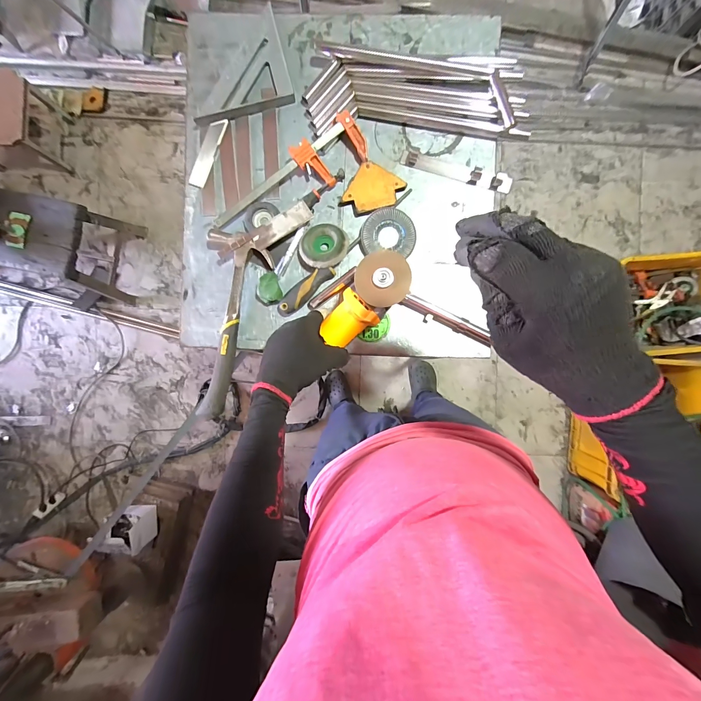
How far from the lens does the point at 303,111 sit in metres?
0.56

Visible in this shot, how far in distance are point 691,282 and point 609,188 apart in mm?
527

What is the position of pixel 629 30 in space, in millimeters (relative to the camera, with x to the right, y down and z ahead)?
(1306, -1502, 1492)

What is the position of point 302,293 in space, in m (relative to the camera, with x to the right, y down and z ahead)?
(-0.081, -0.097, 0.542)

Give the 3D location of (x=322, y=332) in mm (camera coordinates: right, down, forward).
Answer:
(-43, -28, 491)

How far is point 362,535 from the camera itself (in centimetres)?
30.5

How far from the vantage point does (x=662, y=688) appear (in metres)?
0.16

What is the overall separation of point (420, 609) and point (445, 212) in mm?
558

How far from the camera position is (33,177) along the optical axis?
151.3cm

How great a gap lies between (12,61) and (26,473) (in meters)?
1.97

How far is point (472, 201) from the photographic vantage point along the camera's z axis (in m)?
0.56

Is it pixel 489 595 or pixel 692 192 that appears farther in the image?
pixel 692 192

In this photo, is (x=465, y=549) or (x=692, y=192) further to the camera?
(x=692, y=192)

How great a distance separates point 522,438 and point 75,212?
194.3 cm

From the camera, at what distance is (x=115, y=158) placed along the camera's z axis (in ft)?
5.03

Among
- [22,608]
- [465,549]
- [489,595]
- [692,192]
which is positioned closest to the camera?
[489,595]

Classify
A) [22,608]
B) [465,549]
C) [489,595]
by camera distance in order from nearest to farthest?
1. [489,595]
2. [465,549]
3. [22,608]

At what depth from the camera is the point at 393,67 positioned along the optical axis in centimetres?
56.0

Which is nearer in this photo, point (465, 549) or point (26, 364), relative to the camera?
point (465, 549)

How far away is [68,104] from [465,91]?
189.6 centimetres

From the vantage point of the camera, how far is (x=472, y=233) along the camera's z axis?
0.839 ft

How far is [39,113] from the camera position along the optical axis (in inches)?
56.85

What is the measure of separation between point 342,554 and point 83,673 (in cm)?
193.9
